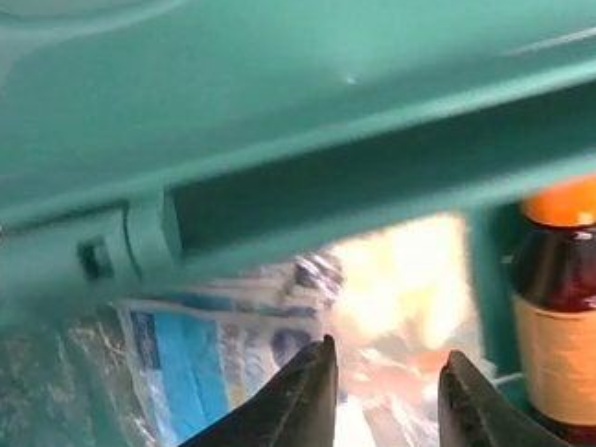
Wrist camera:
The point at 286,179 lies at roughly 9.9 centimeters from the camera.
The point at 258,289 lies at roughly 18.2 centimeters from the camera.
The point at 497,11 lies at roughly 9.2 centimeters from the camera.
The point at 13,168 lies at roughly 9.1 centimeters from the camera.
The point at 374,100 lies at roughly 9.0 centimeters from the camera.
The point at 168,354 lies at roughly 17.2 centimeters from the camera.
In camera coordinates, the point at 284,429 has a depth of 9.5 centimeters.
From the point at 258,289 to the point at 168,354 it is 2.7 centimeters.
